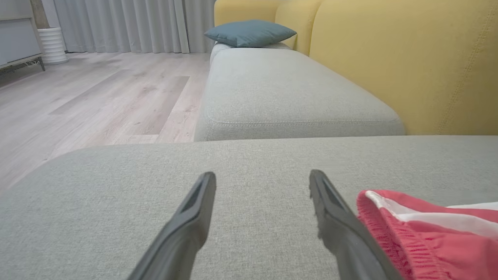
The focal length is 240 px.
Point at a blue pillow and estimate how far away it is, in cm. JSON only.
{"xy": [255, 33], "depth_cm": 152.3}
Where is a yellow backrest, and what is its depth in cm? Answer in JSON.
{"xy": [452, 45], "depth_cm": 53.3}
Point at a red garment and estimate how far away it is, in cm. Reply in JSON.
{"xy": [481, 256], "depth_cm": 14.4}
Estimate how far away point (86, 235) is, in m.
0.226
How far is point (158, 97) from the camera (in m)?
1.705
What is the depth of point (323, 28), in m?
1.290
